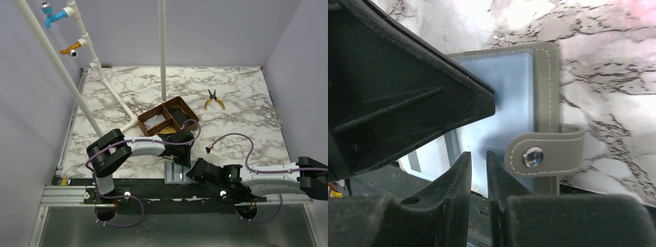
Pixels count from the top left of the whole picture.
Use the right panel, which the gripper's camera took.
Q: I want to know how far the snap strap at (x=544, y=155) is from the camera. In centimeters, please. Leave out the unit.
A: 10.1
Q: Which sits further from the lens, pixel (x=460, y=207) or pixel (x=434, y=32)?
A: pixel (x=434, y=32)
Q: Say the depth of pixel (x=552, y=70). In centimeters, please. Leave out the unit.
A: 11.3
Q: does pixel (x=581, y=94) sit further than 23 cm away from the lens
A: nope
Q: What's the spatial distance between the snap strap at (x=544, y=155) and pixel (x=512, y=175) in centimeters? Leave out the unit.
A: 1.7
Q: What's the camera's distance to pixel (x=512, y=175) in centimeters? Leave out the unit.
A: 10.2
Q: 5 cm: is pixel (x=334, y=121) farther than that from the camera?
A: yep
